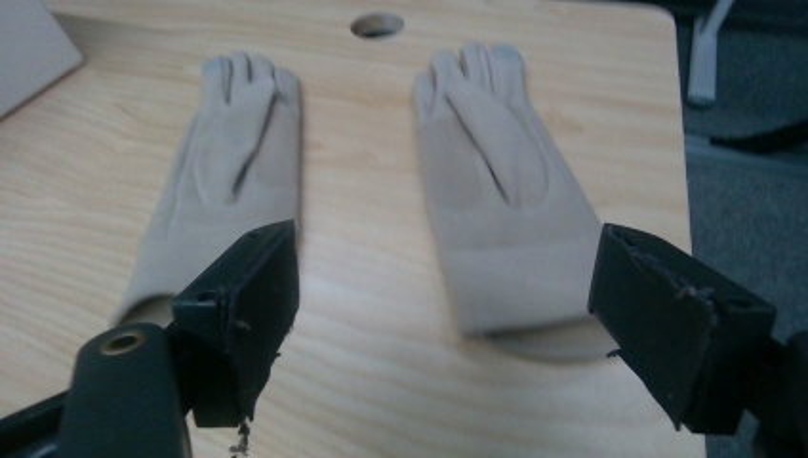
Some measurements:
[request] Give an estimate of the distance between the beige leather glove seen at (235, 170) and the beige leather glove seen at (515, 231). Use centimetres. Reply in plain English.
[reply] The distance from the beige leather glove seen at (235, 170) to the beige leather glove seen at (515, 231) is 16.8 centimetres.
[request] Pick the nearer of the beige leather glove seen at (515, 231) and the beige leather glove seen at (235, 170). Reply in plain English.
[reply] Comparing how far the beige leather glove seen at (515, 231) and the beige leather glove seen at (235, 170) are from the camera, the nearer is the beige leather glove seen at (515, 231).
